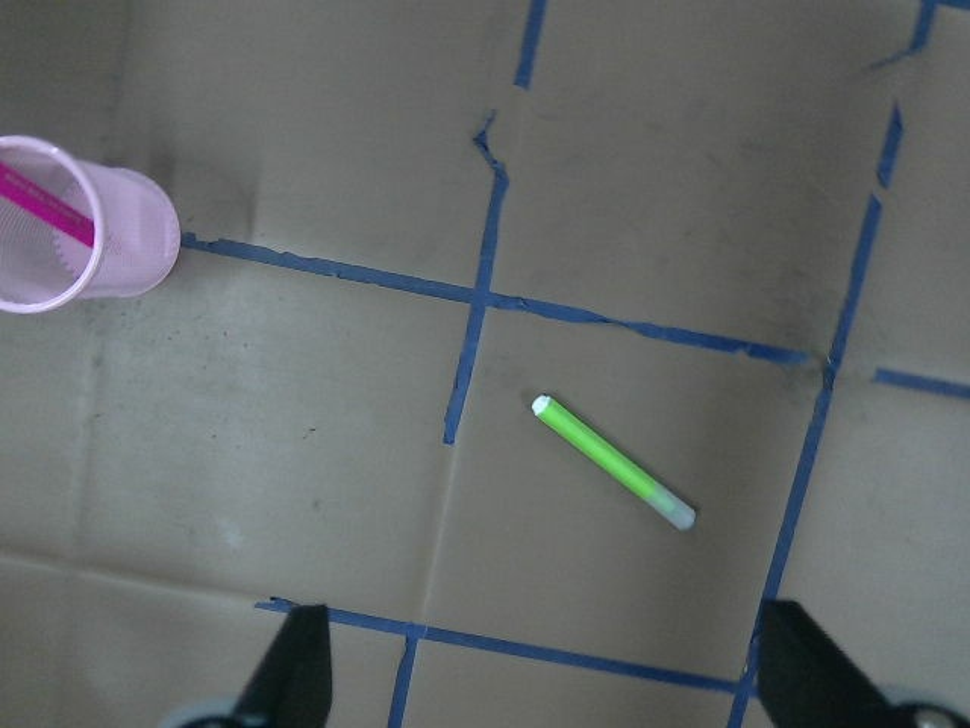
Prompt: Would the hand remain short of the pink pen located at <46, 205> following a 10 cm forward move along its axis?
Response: Yes.

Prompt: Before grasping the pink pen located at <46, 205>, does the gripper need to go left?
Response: Yes.

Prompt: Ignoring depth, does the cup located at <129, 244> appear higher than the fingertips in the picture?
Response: Yes.

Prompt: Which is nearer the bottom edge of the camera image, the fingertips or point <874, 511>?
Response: The fingertips.

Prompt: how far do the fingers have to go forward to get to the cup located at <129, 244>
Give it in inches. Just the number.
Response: 9.6

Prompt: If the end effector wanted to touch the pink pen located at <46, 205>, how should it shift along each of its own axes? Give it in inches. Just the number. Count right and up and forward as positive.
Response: (-10.1, 4.9, 9.4)

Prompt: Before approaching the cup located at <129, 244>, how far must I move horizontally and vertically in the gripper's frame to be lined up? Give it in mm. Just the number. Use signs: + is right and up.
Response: (-214, 103)

